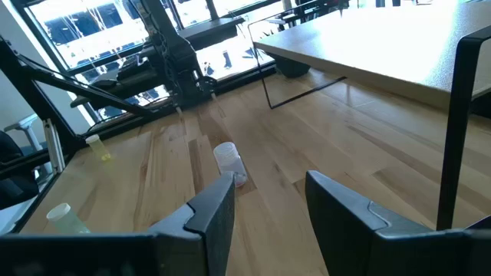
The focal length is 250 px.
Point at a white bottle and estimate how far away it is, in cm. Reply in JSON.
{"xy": [229, 160], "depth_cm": 34.1}
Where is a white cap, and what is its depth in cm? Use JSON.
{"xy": [60, 210], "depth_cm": 33.1}
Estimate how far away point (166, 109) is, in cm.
71.2
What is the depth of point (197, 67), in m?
0.701
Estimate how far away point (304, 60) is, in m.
0.311
